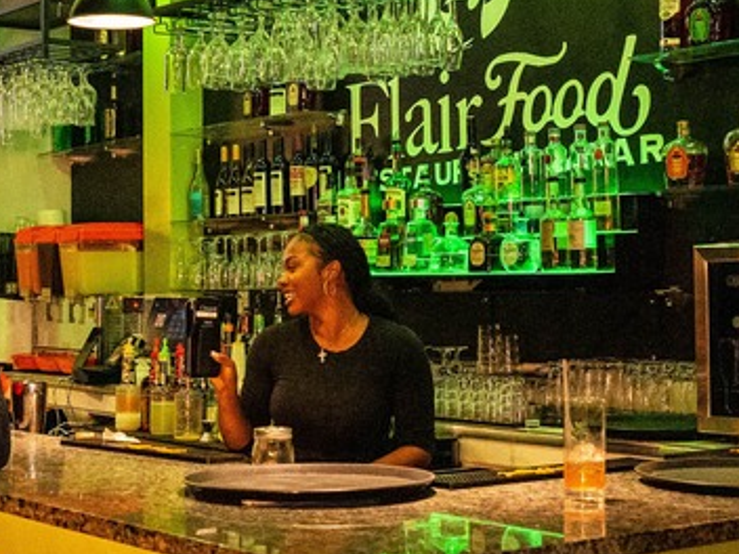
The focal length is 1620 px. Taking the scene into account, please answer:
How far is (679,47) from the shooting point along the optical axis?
5292 mm

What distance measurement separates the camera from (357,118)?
6.83m

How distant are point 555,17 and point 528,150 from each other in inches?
23.7

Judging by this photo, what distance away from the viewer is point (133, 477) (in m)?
3.43

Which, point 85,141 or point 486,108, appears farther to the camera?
point 85,141

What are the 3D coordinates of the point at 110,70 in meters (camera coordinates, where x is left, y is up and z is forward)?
(1.29, 1.03, 7.97)

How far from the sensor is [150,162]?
7.74 m

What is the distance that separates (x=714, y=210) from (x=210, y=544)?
3197 mm

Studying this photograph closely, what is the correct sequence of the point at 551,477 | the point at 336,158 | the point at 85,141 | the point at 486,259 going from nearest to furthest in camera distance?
the point at 551,477, the point at 486,259, the point at 336,158, the point at 85,141

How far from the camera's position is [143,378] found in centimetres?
488

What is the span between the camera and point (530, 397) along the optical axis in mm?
5515

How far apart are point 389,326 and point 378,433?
0.93ft

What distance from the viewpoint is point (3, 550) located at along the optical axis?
3.26 m

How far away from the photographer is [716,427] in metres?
4.74

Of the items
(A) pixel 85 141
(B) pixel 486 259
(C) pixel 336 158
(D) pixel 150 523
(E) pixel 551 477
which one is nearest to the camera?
(D) pixel 150 523

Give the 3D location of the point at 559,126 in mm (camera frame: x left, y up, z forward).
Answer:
(-689, 546, 5939)

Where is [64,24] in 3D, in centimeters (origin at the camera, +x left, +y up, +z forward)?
(135, 112, 708)

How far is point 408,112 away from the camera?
6.59 m

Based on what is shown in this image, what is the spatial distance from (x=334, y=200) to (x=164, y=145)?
59.4 inches

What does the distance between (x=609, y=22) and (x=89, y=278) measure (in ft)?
10.1

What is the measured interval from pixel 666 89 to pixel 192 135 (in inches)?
110

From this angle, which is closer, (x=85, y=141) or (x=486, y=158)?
(x=486, y=158)
